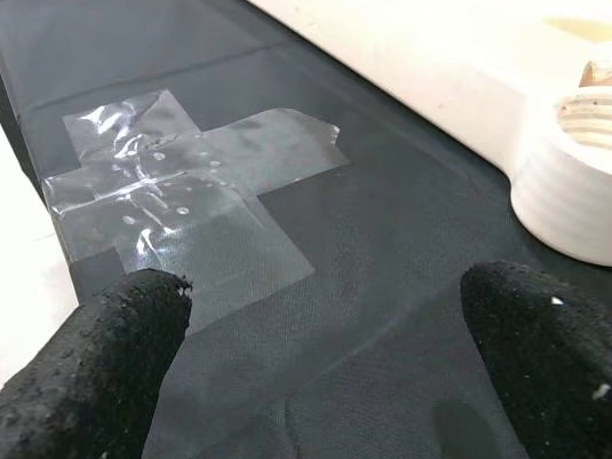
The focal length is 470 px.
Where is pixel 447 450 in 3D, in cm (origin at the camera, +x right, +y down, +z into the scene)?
(3.9, 6.1, 12.6)

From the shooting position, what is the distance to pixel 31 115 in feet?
0.84

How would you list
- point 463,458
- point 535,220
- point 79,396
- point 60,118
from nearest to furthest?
point 79,396 < point 463,458 < point 535,220 < point 60,118

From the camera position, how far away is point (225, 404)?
5.33 inches

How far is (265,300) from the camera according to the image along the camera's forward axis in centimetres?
16.4

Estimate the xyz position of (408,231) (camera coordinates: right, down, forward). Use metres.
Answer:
(0.042, 0.001, 0.190)

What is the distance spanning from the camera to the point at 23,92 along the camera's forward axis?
0.903 feet

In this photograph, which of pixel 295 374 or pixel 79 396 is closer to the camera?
pixel 79 396

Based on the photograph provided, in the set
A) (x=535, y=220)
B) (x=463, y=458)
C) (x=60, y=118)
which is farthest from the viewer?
(x=60, y=118)

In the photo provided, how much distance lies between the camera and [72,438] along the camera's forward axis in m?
0.06

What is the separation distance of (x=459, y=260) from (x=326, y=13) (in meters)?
0.20

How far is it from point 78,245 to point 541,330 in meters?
0.17

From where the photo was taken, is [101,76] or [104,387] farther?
[101,76]

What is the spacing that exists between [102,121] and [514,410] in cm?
24.1

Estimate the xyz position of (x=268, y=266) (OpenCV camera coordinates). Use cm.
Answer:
(-1.4, 1.4, 17.6)

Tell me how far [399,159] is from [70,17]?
0.30 meters

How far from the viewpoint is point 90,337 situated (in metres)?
0.07

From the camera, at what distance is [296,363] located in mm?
146

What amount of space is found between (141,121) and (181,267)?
0.11m

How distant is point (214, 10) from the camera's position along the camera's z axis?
379 mm

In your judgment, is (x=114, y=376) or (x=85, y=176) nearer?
(x=114, y=376)

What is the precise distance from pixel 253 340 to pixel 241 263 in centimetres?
3.5

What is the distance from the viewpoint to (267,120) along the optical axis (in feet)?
0.82
